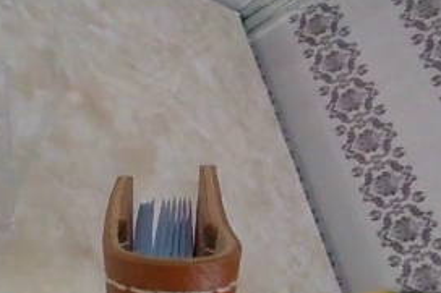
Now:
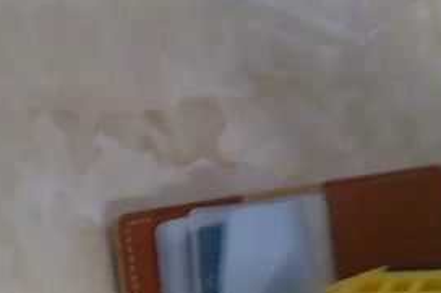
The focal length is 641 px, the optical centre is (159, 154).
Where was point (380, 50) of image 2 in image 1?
[3, 283]
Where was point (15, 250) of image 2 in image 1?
out of view
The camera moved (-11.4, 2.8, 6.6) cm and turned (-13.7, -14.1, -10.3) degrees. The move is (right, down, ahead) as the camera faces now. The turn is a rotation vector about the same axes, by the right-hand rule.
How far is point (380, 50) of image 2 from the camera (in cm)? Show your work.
Match in image 1: (3, 283)
Lens distortion: small
Without the rotation = (3, 283) rotated by (13.7, 14.1, 10.3) degrees = (159, 112)
Disparity in x = 159 - 380 = -221 px
Pixels from centre = 159 - 159 = 0 px
Depth = (focal length · move right - pixels from centre · move ahead) / disparity = (641 · (-11.4) - 0 · 6.6) / (-221) = (-7307.4 - 0) / (-221) = -7307.4 / (-221) = 33.1 cm
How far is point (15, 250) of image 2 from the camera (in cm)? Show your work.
Match in image 1: out of view, so can't triangulate
Depth ≈ 18.5 cm
